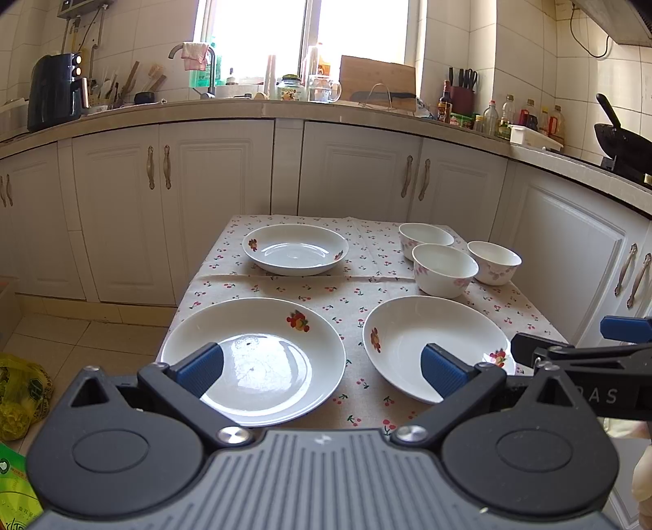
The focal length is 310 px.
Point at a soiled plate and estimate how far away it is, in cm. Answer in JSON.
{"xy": [281, 249], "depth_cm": 55.7}
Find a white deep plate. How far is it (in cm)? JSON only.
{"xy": [284, 359], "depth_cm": 31.1}
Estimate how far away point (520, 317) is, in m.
0.405
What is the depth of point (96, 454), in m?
0.041
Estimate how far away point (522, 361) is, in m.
0.147
